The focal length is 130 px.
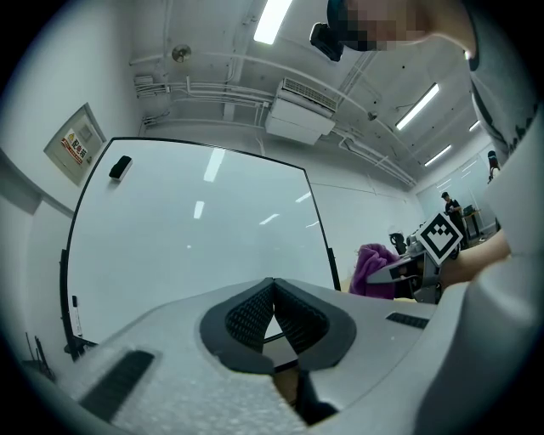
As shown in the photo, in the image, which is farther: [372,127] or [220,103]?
[372,127]

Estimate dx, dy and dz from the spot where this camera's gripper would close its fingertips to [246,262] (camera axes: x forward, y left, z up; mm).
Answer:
(349, 97, -131)

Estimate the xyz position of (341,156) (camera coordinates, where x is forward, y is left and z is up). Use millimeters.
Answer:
(2488, -1558, 1268)

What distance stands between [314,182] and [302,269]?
161.7 centimetres

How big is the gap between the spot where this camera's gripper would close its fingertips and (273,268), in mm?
420

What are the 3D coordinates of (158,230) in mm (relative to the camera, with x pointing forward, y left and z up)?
(357, 385, -57)

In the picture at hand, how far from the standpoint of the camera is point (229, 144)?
159.9 cm

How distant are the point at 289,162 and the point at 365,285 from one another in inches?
74.88

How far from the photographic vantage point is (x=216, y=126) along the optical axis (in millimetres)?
1652

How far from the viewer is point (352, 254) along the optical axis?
1590 millimetres

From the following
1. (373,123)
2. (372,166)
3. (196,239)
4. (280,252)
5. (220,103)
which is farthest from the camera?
(372,166)

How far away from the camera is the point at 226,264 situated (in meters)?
0.425

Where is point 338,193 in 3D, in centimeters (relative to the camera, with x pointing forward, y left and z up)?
(197.7, -113.3, 34.7)

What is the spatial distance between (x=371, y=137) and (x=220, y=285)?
4416 mm

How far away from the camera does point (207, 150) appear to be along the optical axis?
57.7 cm

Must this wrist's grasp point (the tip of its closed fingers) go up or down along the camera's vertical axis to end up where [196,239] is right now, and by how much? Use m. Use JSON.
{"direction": "down", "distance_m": 0.035}

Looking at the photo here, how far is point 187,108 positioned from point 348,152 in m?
3.416

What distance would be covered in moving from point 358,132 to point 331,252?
292.9cm

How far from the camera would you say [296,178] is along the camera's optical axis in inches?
31.32

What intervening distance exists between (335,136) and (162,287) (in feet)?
10.827

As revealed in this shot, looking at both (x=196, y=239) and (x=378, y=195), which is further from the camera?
(x=378, y=195)

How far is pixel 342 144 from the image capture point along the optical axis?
201.0cm

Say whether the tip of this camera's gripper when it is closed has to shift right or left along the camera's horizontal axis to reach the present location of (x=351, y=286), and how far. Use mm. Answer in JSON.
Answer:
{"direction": "right", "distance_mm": 156}

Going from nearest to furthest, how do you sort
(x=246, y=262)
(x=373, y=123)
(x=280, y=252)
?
(x=246, y=262) < (x=280, y=252) < (x=373, y=123)

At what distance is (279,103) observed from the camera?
52.31 inches

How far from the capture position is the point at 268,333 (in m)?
0.375

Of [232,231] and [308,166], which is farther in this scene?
[308,166]
